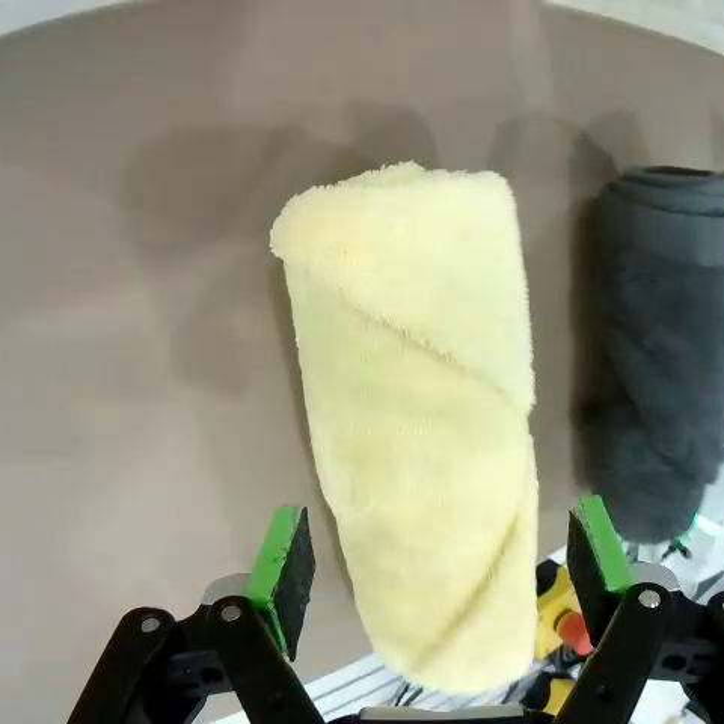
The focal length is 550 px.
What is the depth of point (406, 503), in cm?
17.6
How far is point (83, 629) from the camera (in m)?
0.18
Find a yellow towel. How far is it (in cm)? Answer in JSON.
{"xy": [418, 408], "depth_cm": 16.3}
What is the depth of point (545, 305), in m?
0.27
